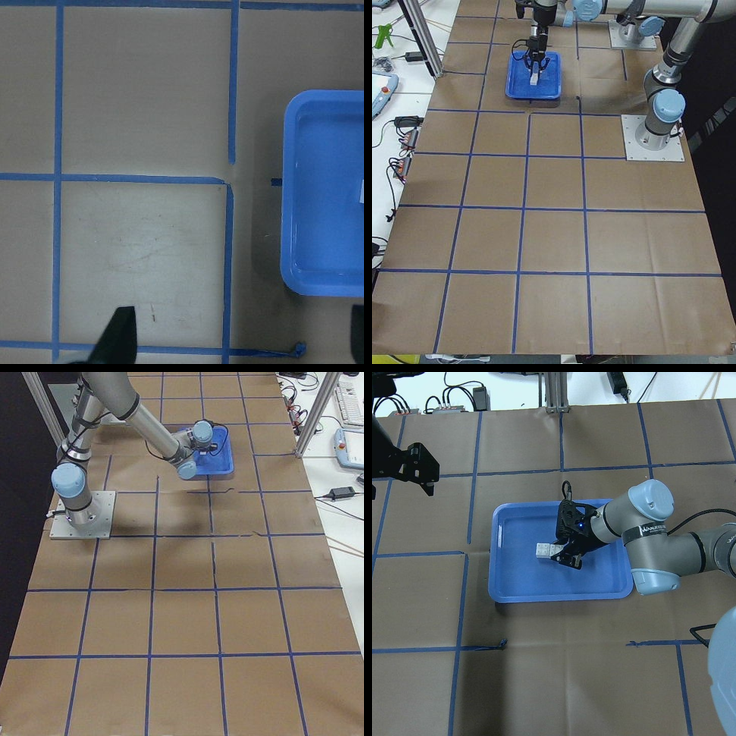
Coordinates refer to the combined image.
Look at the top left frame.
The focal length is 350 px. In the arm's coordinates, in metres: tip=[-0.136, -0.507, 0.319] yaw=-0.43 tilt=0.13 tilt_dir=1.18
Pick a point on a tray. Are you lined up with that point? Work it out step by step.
Tray: pixel (291, 227)
Spot straight below the gripper: (230, 227)
Error right in the image ≈ 0.078 m
Error up in the image ≈ 0.003 m
Image right, in the arm's axes = (cos(yaw), sin(yaw)) = (cos(-0.43), sin(-0.43)) = (0.909, -0.417)
Image up, in the arm's axes = (-sin(yaw), cos(yaw)) = (0.417, 0.909)
Move = error right * image right + error up * image up = 0.078 * (0.909, -0.417) + 0.003 * (0.417, 0.909) = (0.072, -0.030) m
Target = tip + move = (-0.136, -0.507) + (0.072, -0.030) = (-0.064, -0.537) m
Length of the move = sqrt(0.072^2 + (-0.030)^2) = 0.078 m
Lined up (within 0.02 m)? 0.078 >= 0.02, so no
